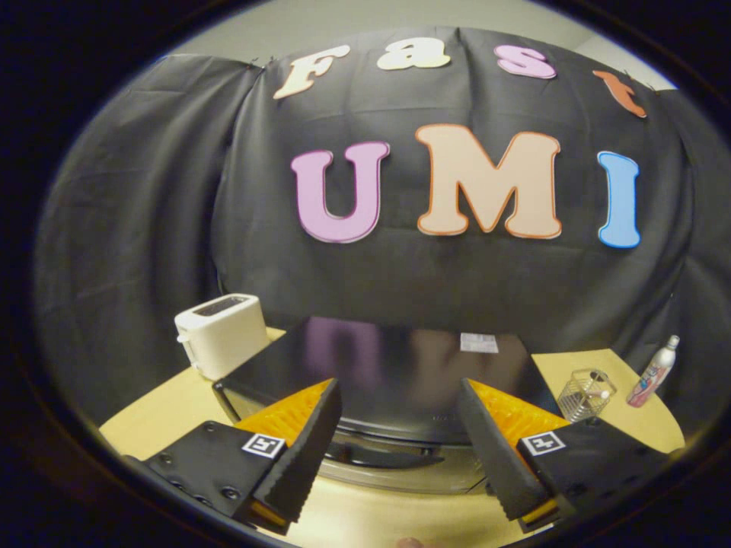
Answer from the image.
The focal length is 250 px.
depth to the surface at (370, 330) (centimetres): 33.4
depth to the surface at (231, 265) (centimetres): 76.8
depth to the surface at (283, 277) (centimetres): 73.3
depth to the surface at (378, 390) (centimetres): 20.8
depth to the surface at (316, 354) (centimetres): 27.4
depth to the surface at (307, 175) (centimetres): 64.0
